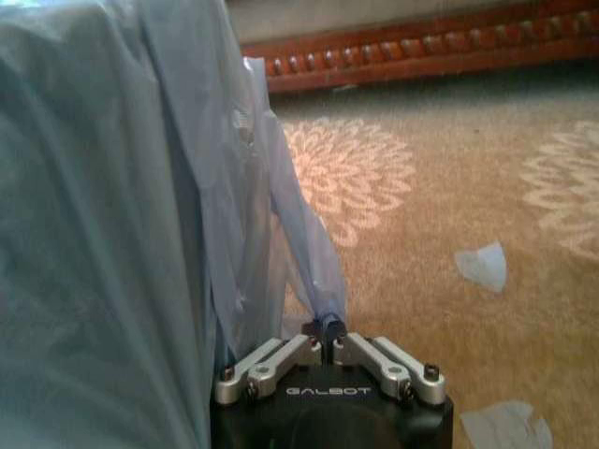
Length of the straight line joining point x=528, y=296 and point x=483, y=384?
A. 217 mm
B. 105 mm
=> B
Work out how far point x=576, y=288 is from the camera's viewpoint.
A. 1329 mm
B. 309 mm
C. 149 mm
D. 640 mm
=> B
Find the distance between point x=576, y=288 and point x=523, y=328.
A. 111 mm
B. 75 mm
=> B
Which sits further from the lens, point x=390, y=326 or point x=483, y=384?
A. point x=483, y=384
B. point x=390, y=326
=> B
Can you tell me which is farther away, point x=523, y=328 or point x=507, y=229?
A. point x=507, y=229
B. point x=523, y=328
=> A
Give me the depth of point x=448, y=37.
A. 869 mm
B. 559 mm
=> B
